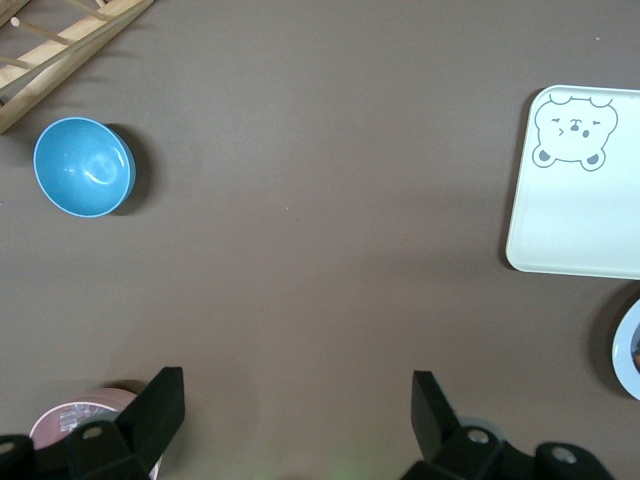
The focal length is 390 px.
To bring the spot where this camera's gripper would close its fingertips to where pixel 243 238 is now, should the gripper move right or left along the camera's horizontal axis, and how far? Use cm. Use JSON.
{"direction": "left", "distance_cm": 11.2}

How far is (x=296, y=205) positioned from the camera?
0.583 meters

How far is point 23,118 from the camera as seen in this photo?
569 mm

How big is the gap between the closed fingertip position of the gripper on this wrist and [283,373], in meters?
0.503

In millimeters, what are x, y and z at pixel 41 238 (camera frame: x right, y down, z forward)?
(-445, -10, 606)

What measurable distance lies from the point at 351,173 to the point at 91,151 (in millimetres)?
379

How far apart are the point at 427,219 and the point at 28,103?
1.976 feet

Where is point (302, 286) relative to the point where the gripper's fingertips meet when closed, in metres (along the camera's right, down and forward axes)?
(-0.022, 0.003, 0.444)

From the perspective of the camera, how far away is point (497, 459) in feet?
0.319

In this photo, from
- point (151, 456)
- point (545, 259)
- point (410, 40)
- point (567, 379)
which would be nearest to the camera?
point (151, 456)

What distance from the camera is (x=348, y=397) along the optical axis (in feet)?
2.119

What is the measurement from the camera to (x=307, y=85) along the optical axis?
547mm

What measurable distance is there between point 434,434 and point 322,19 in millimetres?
552

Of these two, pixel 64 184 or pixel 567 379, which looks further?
pixel 567 379

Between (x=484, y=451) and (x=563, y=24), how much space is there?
2.026ft

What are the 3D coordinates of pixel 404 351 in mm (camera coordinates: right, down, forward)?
(131, 173, 626)

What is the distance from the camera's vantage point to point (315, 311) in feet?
2.024

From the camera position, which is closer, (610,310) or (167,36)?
(167,36)

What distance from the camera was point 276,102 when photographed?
0.553 m

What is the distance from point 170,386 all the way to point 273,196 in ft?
1.514

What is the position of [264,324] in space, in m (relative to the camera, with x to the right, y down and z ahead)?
(-0.094, 0.129, 0.624)

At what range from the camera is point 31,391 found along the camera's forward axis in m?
0.663

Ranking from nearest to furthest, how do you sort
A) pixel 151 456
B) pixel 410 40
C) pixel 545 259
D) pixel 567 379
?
pixel 151 456
pixel 410 40
pixel 545 259
pixel 567 379

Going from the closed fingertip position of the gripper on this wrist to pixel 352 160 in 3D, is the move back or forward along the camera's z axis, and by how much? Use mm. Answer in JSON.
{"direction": "forward", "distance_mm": 402}

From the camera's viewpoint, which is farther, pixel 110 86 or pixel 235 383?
pixel 235 383

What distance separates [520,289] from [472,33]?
1.246 feet

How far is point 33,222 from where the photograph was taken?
1.973 feet
